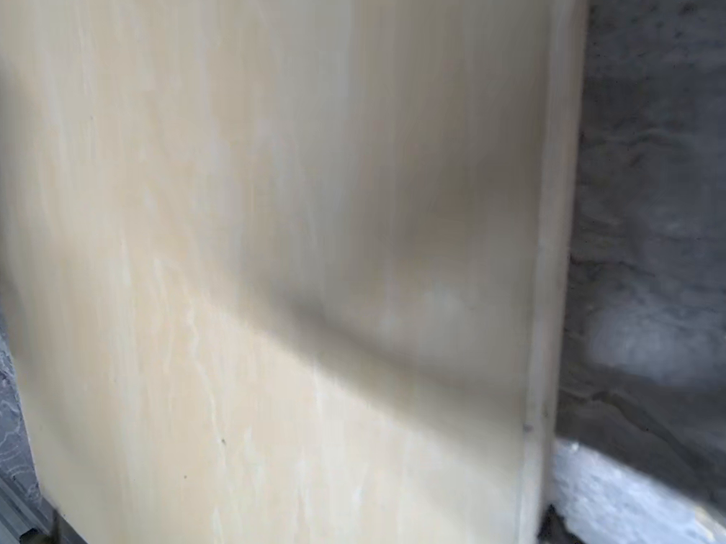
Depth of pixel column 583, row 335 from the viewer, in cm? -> Close to 11.3 cm.
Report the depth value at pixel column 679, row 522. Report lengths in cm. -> I'd say 11.1 cm.
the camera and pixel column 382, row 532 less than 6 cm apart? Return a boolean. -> False
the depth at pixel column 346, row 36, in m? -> Estimated at 0.104 m.
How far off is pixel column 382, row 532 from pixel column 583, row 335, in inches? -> Roughly 2.8 in in a straight line.
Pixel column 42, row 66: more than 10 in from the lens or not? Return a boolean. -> False
